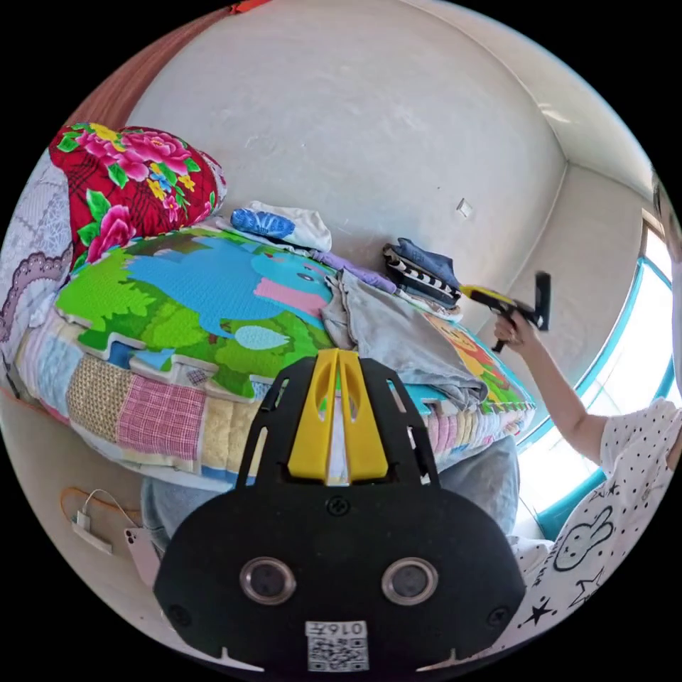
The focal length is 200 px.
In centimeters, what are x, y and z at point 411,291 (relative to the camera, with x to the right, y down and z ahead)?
(36.6, -30.9, 103.8)

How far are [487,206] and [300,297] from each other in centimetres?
172.9

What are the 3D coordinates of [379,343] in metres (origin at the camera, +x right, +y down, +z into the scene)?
(0.066, -0.009, 0.379)

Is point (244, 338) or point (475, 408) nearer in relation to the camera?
point (244, 338)

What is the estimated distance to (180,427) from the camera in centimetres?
14.6

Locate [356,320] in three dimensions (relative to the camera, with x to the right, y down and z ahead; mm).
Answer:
(23, -58, 413)

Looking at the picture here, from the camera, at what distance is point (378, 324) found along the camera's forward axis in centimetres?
45.5

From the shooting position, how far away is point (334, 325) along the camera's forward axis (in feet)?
1.247

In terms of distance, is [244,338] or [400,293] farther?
[400,293]

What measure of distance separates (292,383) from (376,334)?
32.9 cm

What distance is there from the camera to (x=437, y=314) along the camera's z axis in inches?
42.69

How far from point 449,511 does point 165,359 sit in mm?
253

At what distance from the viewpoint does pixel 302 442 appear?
6.8 centimetres

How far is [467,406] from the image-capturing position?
355 millimetres

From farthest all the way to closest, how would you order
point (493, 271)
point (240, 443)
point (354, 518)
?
1. point (493, 271)
2. point (240, 443)
3. point (354, 518)

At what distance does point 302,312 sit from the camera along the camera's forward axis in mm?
377

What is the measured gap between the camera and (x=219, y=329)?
0.767ft

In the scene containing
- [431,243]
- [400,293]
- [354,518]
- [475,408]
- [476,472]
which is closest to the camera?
[354,518]

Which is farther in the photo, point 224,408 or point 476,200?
point 476,200

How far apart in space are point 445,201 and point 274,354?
1528 mm

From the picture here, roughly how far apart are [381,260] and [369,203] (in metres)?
0.389

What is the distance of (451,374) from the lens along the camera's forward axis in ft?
1.255

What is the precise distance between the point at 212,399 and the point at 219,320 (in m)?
0.121
